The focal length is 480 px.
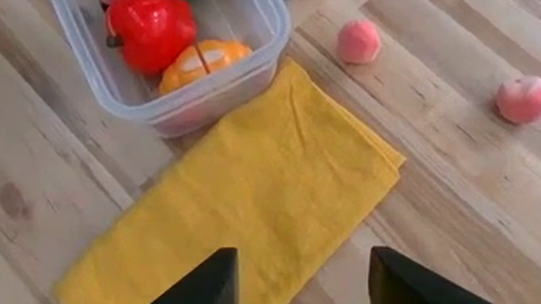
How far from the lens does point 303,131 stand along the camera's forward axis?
0.34 m

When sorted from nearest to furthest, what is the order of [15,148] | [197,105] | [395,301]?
1. [395,301]
2. [197,105]
3. [15,148]

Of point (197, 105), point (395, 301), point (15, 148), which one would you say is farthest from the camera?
point (15, 148)

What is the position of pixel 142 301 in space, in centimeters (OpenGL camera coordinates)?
(-8.4, -9.8, -31.0)

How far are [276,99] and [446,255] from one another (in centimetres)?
15.8

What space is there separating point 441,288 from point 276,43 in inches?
8.79

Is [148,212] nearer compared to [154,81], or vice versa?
[148,212]

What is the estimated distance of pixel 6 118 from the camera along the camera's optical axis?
369mm

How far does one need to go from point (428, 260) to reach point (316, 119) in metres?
0.12

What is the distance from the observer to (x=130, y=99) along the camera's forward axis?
14.02 inches

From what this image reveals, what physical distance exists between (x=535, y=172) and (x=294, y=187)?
0.554ft

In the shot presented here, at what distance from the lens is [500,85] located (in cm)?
35.8

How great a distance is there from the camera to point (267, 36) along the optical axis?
12.22 inches

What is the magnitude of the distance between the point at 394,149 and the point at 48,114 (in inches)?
10.20

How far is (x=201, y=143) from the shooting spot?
341 mm

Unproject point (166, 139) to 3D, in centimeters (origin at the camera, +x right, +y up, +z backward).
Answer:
(-7.7, 0.9, -35.7)

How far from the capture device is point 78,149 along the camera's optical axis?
358 mm

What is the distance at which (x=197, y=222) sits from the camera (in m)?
0.33

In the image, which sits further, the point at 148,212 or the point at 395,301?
the point at 148,212

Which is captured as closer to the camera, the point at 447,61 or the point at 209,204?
the point at 209,204

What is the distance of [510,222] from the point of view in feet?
1.07

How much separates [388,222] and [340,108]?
0.284 feet

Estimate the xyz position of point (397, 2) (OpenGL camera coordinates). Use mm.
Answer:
(98, 115, -384)
